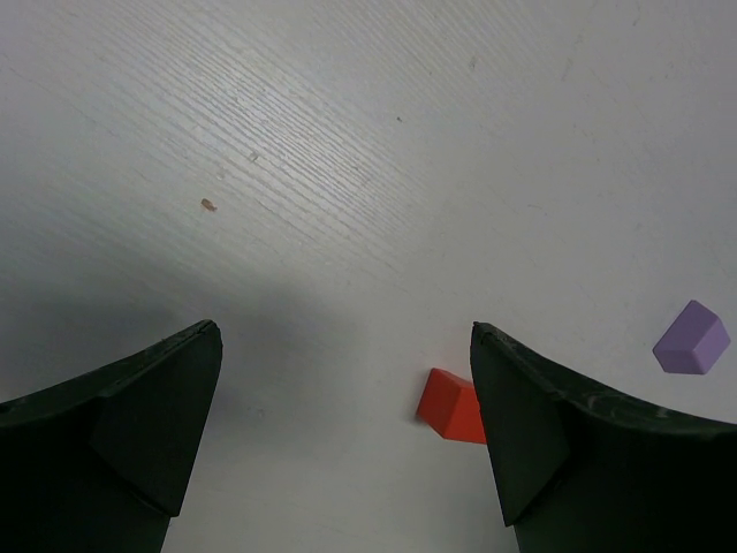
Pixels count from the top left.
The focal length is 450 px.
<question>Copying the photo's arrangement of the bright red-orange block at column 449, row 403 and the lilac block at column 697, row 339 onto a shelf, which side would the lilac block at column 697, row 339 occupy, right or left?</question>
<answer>right</answer>
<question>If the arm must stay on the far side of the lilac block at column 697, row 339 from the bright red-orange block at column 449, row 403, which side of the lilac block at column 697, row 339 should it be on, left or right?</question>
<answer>right</answer>
